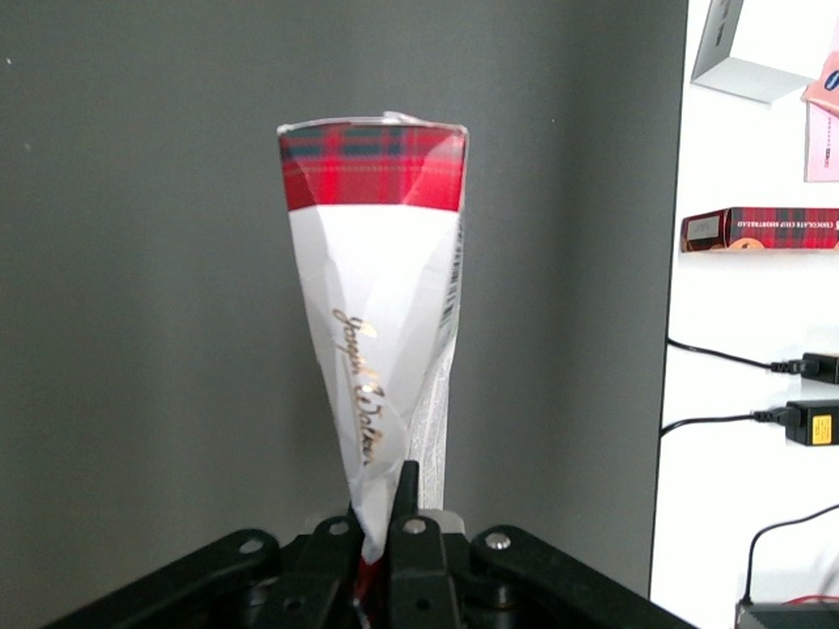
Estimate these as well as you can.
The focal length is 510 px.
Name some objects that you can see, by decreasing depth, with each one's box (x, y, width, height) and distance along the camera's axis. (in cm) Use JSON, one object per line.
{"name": "black power adapter", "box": [777, 400, 62, 46], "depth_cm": 54.5}
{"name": "white box", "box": [692, 0, 147, 102], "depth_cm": 48.8}
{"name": "red plaid cookie box", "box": [680, 207, 159, 45], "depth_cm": 47.6}

